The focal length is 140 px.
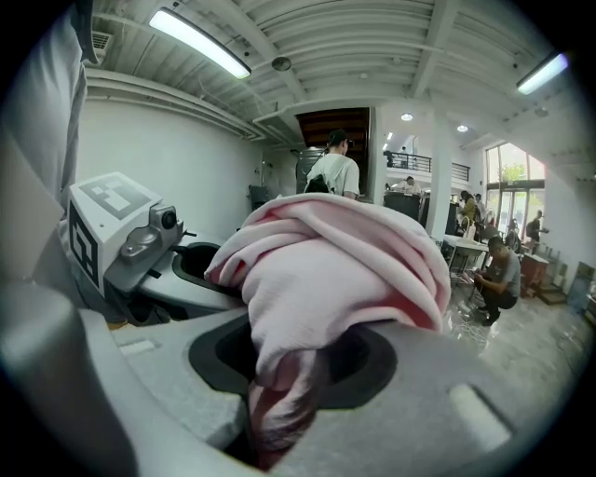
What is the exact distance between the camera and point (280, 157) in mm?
4048

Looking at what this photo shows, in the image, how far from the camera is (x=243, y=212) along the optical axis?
3.22 metres

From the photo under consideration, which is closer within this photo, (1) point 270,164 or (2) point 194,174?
(2) point 194,174

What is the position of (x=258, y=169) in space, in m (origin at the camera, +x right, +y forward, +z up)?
(-0.949, 3.387, 1.719)

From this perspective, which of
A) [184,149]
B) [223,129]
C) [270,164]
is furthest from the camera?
[270,164]

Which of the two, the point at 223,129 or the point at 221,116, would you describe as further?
the point at 223,129

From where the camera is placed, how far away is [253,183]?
131.82 inches

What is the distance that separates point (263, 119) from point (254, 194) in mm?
1674

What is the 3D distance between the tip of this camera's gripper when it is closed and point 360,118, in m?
3.07

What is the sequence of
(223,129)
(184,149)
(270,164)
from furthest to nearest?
(270,164)
(223,129)
(184,149)

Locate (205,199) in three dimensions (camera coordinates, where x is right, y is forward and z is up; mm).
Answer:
(-1630, 2271, 649)

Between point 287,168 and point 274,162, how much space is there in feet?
1.48

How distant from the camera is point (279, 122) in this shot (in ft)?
7.57

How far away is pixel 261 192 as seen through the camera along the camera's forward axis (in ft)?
11.57

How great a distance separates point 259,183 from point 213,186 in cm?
137.7

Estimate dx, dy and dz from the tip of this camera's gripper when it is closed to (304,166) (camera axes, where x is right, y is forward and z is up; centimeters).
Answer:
(15.9, 215.1, 123.4)

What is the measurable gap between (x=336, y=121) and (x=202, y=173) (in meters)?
2.61

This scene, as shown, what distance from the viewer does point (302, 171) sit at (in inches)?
90.12

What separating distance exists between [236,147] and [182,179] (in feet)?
4.53

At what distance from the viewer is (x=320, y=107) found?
1.77 metres

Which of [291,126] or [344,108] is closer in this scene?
[344,108]

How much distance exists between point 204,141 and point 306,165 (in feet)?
6.12

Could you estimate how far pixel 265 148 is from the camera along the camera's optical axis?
3454mm

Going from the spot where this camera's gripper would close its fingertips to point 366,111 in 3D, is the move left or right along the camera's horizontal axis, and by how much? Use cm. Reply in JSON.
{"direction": "right", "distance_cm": 118.2}

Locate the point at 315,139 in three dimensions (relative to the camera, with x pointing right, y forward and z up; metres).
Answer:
(0.418, 2.585, 2.003)

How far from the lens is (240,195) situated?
303.0 centimetres
